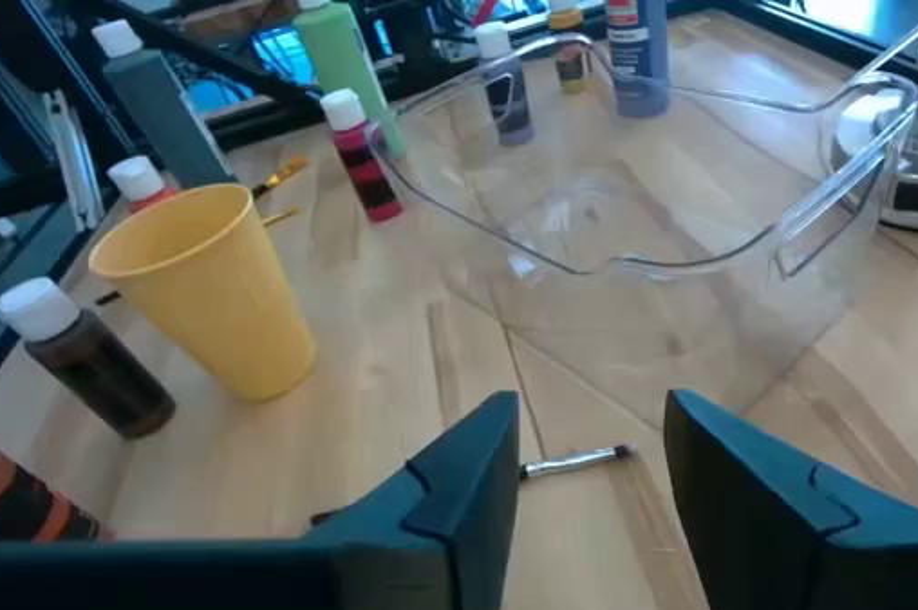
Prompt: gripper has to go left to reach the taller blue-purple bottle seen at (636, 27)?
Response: No

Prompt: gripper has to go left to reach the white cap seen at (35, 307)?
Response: Yes

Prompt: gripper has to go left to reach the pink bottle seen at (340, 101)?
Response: Yes

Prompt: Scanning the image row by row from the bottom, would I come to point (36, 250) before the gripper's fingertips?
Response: No.

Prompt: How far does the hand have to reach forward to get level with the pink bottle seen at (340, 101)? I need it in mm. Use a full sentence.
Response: The along-axis distance from the fingertips to the pink bottle seen at (340, 101) works out to 351 mm.

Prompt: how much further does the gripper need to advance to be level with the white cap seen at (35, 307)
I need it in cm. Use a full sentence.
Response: To be level with the white cap seen at (35, 307), the gripper must still advance 16.6 cm.

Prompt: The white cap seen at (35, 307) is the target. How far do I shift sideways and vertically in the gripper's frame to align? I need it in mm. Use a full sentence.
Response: The in-plane displacement from the gripper axis to the white cap seen at (35, 307) amounts to 255 mm to the left and 37 mm down.

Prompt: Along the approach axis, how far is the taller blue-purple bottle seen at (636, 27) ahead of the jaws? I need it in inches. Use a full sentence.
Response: Along where the gripper points, the separation between its tips and the taller blue-purple bottle seen at (636, 27) is 16.9 in.

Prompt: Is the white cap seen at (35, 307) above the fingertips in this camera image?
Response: Yes.

